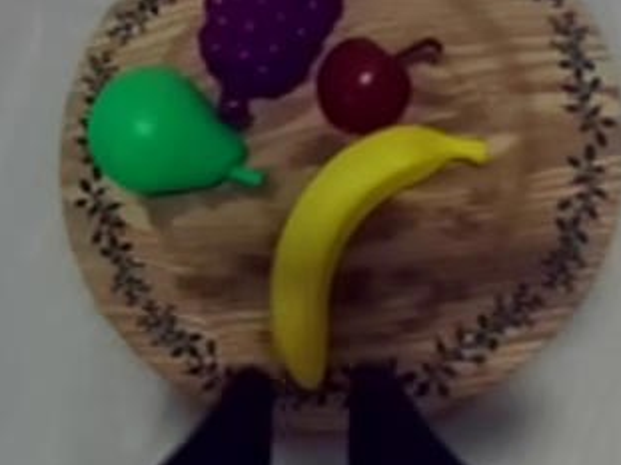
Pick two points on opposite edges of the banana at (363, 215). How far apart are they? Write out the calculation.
Real span ≈ 12.5 cm
Endpoints: (274, 337), (428, 129)
Span in the image = sqrt((428 - 274)^2 + (337 - 129)^2) = 259 px
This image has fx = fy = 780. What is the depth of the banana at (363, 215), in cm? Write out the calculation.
Depth = focal length * real span / span in the image = 780 * 12.5 / 259 = 37.6 cm
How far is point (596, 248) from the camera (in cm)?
37.1
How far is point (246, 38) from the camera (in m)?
0.371
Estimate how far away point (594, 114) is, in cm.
38.3
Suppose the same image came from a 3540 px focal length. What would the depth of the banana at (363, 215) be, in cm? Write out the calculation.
Depth = focal length * real span / span in the image = 3540 * 12.5 / 259 = 170.8 cm
